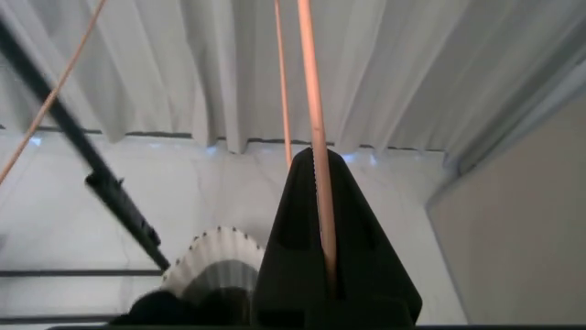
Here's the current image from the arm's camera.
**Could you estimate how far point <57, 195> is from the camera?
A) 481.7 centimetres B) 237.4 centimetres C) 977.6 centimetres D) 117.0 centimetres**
D

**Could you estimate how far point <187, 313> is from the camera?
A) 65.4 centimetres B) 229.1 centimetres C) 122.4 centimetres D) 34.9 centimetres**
A

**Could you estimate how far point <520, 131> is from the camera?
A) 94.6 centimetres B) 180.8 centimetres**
A

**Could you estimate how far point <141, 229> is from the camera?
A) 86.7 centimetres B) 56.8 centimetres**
B

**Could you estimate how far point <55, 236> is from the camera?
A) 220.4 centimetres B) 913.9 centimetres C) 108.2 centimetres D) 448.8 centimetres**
C

